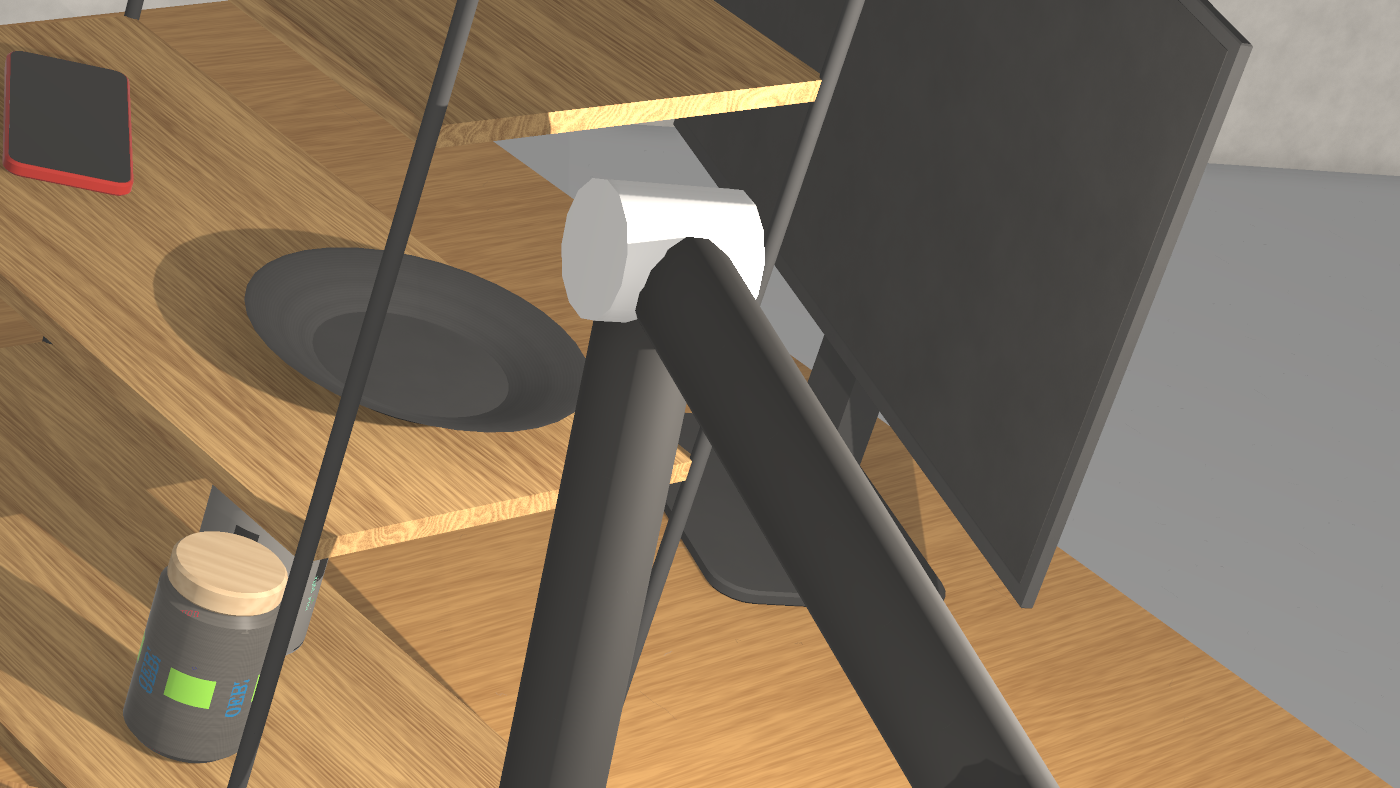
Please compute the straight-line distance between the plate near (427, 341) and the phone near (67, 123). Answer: About 0.26 meters
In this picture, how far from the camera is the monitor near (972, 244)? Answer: About 2.41 meters
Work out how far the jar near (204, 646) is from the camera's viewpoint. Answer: About 2.12 meters
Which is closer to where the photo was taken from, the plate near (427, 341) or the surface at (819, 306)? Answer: The plate near (427, 341)
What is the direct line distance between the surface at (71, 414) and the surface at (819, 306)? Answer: About 0.49 meters
